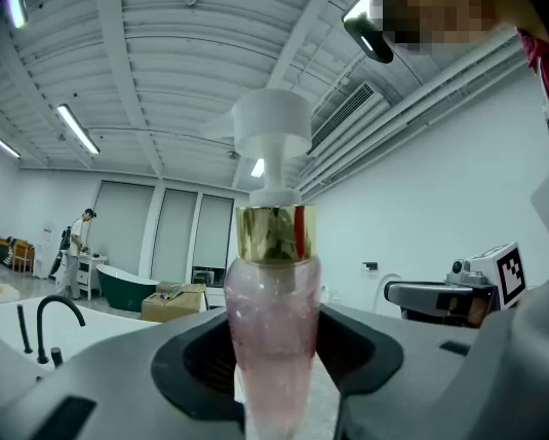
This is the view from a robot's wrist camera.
Measured from the camera, the farther of pixel 145,195 and pixel 138,291 is pixel 145,195.
Measured from the camera, the farther of pixel 320,160 and pixel 392,202 is pixel 320,160.
Measured from the camera, the farther of pixel 138,313 and pixel 213,285 is pixel 213,285.
Taking depth into account, pixel 397,179 and pixel 138,291 are 4.26 m apart.
The camera is separated from pixel 397,179 by 1.67 m.
Pixel 213,285 and pixel 320,160 sit about 3.36 m from each other.
